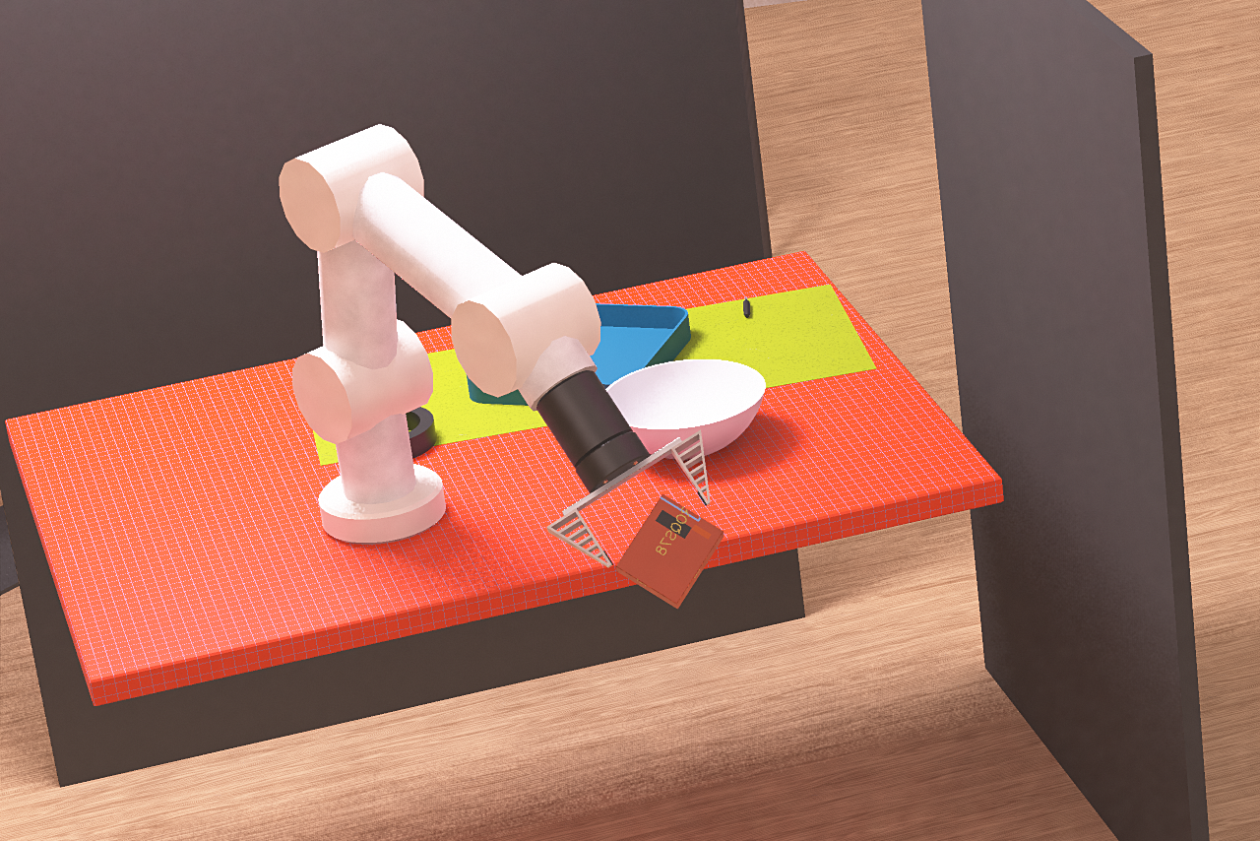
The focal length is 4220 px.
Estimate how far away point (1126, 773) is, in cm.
475.5
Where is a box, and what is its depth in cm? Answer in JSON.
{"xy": [669, 550], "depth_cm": 404.9}
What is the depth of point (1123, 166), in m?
4.303
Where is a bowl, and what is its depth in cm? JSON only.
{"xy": [689, 402], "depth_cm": 456.8}
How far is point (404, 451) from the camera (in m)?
4.386
